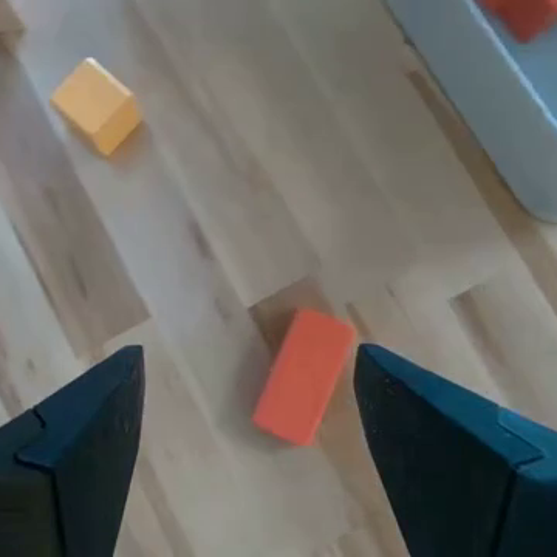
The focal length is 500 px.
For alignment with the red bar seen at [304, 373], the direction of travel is right.
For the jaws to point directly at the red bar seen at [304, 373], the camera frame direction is down.
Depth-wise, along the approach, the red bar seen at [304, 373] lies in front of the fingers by 11 centimetres.
